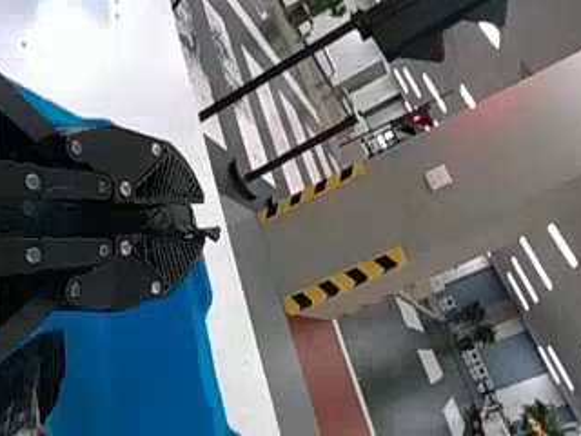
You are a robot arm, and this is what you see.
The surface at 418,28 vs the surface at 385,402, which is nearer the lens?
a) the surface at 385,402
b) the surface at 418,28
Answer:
b
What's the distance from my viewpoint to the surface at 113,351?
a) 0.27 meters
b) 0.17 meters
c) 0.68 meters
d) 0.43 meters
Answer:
a
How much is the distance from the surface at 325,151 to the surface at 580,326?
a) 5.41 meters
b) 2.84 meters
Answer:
a
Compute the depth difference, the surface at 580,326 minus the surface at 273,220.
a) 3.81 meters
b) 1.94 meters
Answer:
a
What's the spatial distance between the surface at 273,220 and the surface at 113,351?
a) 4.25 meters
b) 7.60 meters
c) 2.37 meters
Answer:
c
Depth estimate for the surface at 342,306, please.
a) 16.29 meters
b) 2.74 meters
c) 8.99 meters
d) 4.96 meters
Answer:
b
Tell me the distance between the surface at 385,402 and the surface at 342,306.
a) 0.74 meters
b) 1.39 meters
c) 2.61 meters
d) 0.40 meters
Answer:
b
